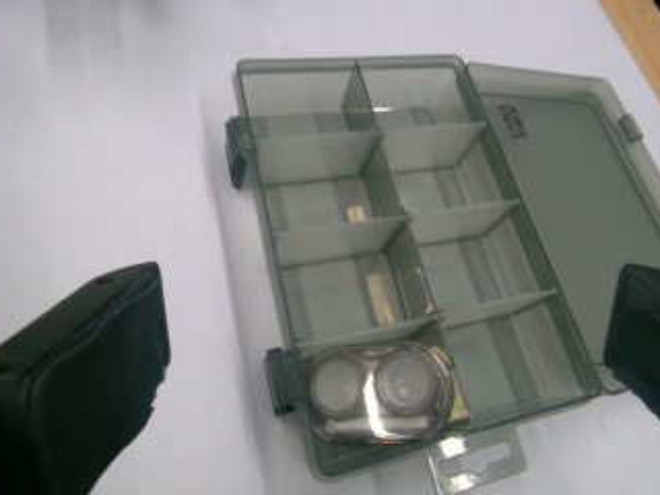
Of pixel (209, 351) and pixel (469, 93), which has the smaller depth?
pixel (209, 351)
does pixel (176, 456) sit further than 150 mm away from the lens
Yes or no?
yes
In this picture, how far from the camera is pixel (485, 469) in millimetres?
177
Is pixel (551, 120) more than 540 mm from where the picture was taken? Yes or no?
no
Give the depth of pixel (11, 254) relative to the camera. Give it in millimetres.
211
Need depth of pixel (176, 355) from the camera. Give it in millimetres.
206
I'd like to know the distance between pixel (11, 254) and pixel (469, 93). Give it in millimetres.
249
